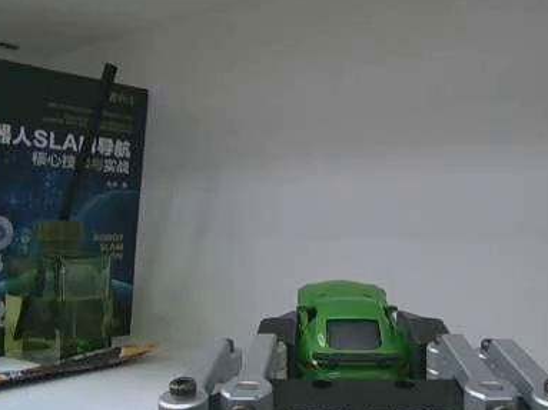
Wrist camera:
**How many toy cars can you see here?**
Just one

**Camera distance of the spot at (62, 303)? A rough figure will do. Tell me briefly.**
It's 45 centimeters away.

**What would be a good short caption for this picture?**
Toy car in a robot gripper

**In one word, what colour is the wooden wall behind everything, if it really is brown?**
White

**Tell me: the dark book at (30, 206) or the surface at (122, 60), which is nearer the camera? Tell me briefly.**
The closer one is the dark book at (30, 206).

**Which one is closer up, the surface at (43, 46) or the surface at (143, 395)? Tell me briefly.**
Going with the surface at (143, 395).

